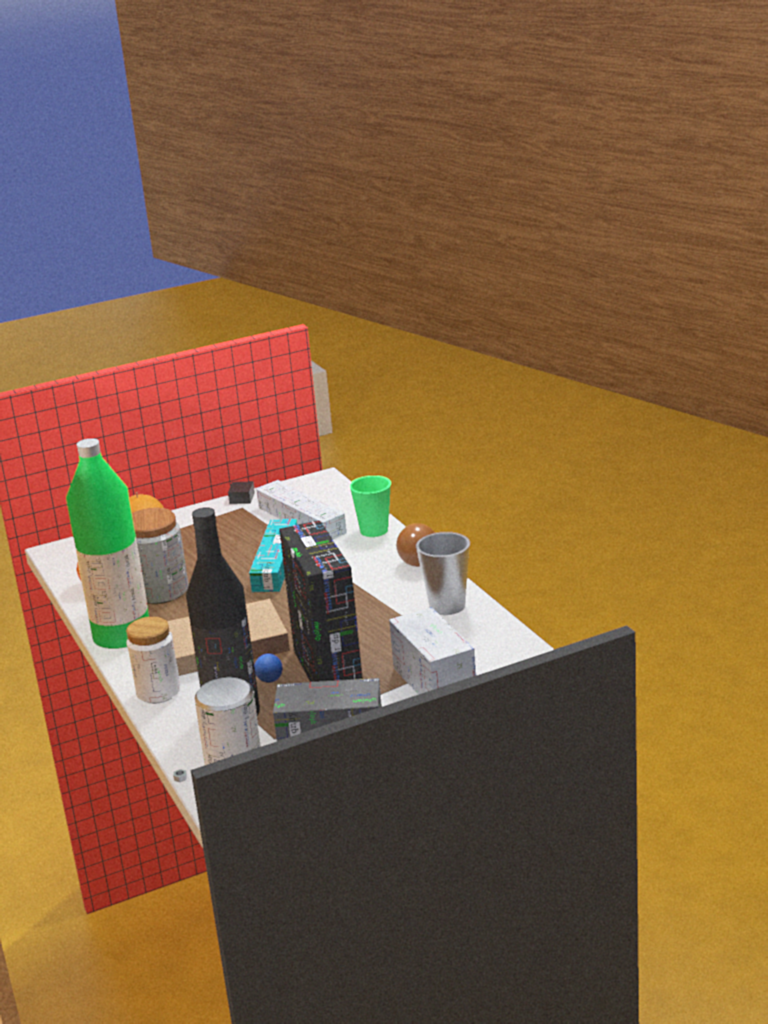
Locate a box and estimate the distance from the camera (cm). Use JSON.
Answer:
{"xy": [269, 559], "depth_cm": 237.7}

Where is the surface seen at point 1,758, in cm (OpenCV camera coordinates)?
(-88.7, 57.2, 351.9)

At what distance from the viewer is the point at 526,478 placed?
4.684 metres

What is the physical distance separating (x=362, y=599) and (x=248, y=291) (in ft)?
14.937

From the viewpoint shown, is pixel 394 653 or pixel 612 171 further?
pixel 612 171

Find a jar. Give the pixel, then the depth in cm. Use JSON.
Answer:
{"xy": [153, 660], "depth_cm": 205.4}

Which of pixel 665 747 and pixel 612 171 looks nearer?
pixel 665 747

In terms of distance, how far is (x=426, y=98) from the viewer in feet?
17.982

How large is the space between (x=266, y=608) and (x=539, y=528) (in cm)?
221.5

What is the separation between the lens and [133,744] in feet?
9.516

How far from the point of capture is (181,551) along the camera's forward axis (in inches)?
92.20

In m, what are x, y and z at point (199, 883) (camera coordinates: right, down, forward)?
(-0.371, 0.748, 3.055)

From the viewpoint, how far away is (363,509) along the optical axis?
2474 millimetres

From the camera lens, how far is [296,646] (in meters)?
2.153

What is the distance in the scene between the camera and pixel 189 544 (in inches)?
99.53

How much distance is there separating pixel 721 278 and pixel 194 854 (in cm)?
263.1

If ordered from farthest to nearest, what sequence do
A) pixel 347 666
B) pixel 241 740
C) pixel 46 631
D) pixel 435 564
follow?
1. pixel 46 631
2. pixel 435 564
3. pixel 347 666
4. pixel 241 740

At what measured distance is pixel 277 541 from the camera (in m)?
2.432

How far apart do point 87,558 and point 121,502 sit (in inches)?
3.84
